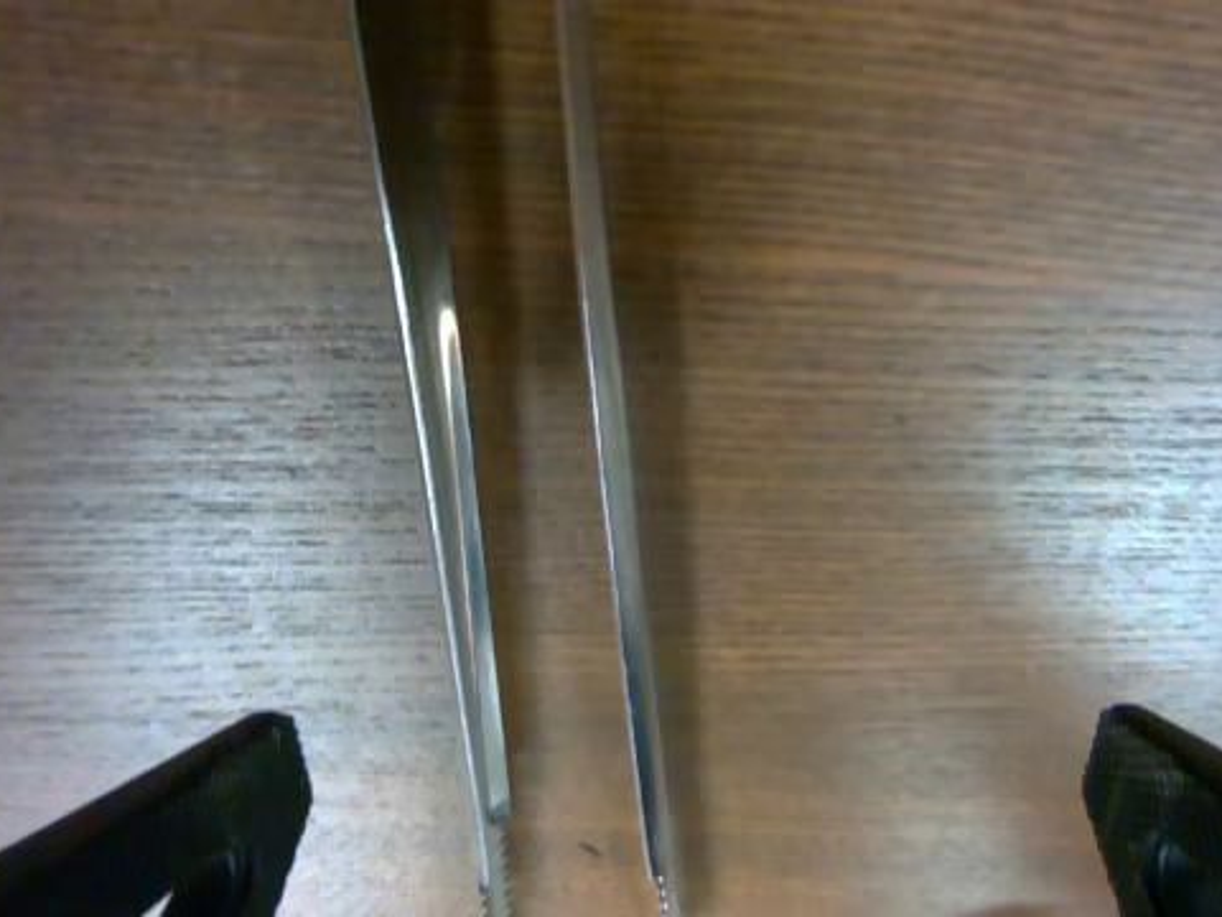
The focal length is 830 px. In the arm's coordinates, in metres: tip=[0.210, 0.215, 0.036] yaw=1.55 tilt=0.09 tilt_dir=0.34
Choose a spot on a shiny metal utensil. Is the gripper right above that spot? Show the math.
Shiny metal utensil: at (385, 39)
Where the gripper would land: (689, 513)
Error right in the image ≈ -0.037 m
Error up in the image ≈ 0.070 m
Image right, in the arm's axes = (cos(yaw), sin(yaw)) = (cos(1.55), sin(1.55)) = (0.021, 1.000)
Image up, in the arm's axes = (-sin(yaw), cos(yaw)) = (-1.000, 0.021)
Move = error right × image right + error up × image up = -0.037 × (0.021, 1.000) + 0.070 × (-1.000, 0.021) = (-0.071, -0.036) m
Target = tip + move = (0.210, 0.215) + (-0.071, -0.036) = (0.139, 0.179) m
Length of the move = √((-0.071)² + (-0.036)²) = 0.080 m
Lined up (within 0.02 m)? 0.080 ≥ 0.02, so no
